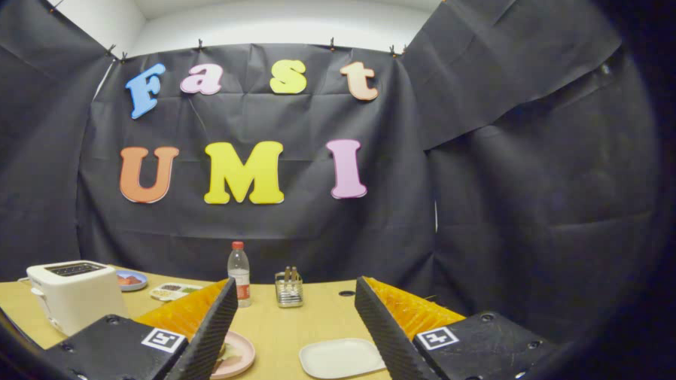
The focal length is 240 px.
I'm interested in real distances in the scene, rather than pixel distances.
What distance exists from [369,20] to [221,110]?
4.610 ft

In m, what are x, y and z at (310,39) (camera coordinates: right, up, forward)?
(-0.135, 1.061, 1.214)

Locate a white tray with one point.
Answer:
[340,358]

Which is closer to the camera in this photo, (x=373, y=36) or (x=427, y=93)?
(x=427, y=93)

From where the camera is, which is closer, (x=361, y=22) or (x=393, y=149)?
(x=393, y=149)

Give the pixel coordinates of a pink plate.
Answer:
[236, 354]

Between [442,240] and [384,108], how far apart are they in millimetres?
801

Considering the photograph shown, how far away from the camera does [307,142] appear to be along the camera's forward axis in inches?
43.30

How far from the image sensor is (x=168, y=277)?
73.7 cm

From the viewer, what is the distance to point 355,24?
1.377 m

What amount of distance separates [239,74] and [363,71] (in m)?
0.680

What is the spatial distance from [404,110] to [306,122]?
52.7cm

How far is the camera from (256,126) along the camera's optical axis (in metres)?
1.046

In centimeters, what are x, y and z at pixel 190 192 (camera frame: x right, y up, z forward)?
(-64.1, -2.2, 92.0)

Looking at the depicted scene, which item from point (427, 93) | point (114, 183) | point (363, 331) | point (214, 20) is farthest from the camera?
point (214, 20)

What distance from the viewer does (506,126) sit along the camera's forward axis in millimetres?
682

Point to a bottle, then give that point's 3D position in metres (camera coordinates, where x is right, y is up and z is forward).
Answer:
(239,272), at (-0.260, -0.266, 0.588)

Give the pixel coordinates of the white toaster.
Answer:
(75,293)

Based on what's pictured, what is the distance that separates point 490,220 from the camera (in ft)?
2.577

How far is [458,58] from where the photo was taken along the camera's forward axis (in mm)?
829

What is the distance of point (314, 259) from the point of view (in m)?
1.025
